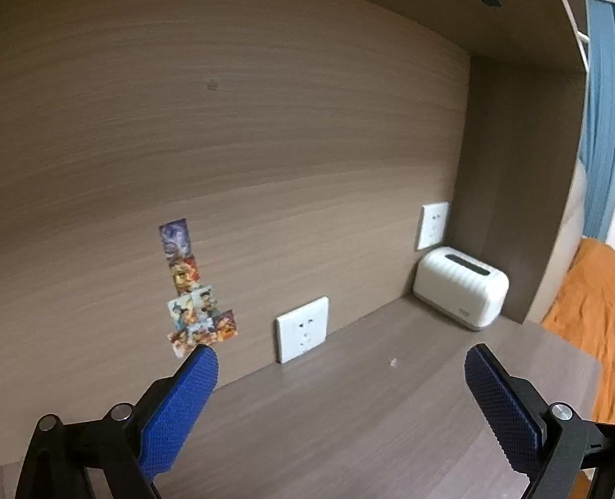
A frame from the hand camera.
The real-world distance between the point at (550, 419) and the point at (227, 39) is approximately 32 centimetres.
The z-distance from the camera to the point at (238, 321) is 36 centimetres.
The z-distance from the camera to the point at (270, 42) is 25 centimetres.
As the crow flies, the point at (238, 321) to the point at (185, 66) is 28 centimetres.
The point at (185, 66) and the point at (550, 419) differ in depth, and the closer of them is the point at (550, 419).
